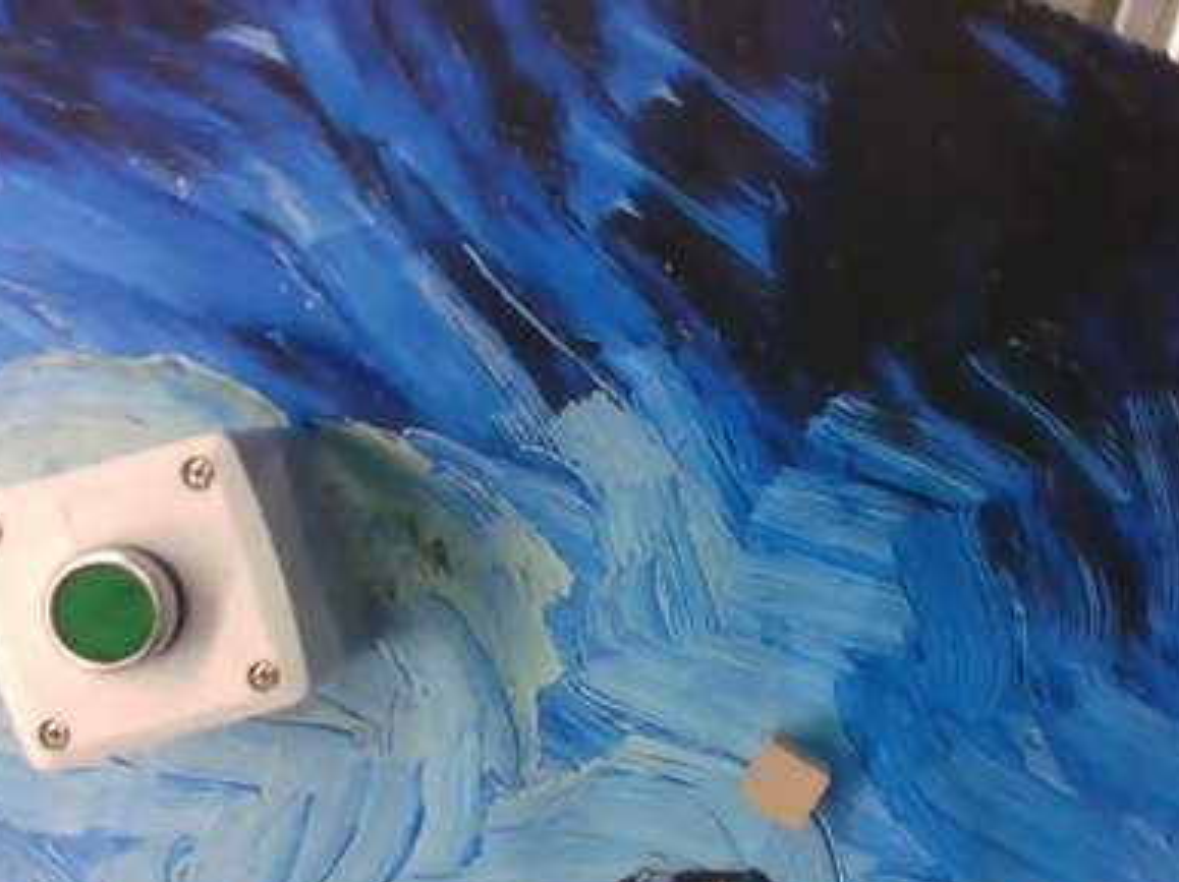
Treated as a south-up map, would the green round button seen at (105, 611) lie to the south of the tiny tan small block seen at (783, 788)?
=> Yes
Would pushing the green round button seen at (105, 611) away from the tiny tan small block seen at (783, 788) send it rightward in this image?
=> No
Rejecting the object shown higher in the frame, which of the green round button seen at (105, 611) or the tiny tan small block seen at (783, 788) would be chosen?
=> The tiny tan small block
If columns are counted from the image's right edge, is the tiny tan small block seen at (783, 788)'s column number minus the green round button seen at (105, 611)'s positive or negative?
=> Negative
